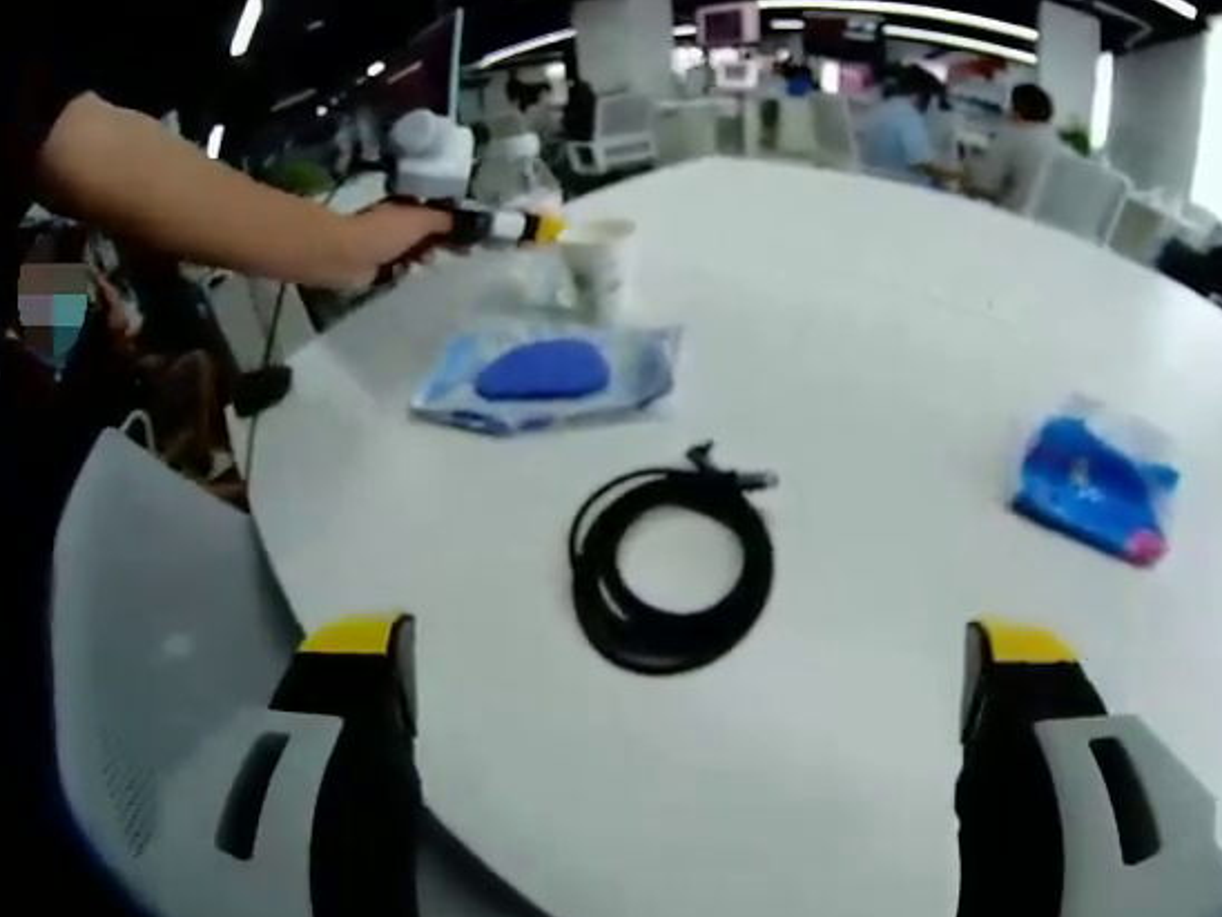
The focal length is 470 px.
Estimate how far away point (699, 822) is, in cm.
13.6
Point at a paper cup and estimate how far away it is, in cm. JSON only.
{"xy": [598, 251], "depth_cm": 38.6}
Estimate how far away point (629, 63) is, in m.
4.423
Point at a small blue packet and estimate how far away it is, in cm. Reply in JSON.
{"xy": [493, 380], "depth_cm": 35.0}
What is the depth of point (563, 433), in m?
0.316
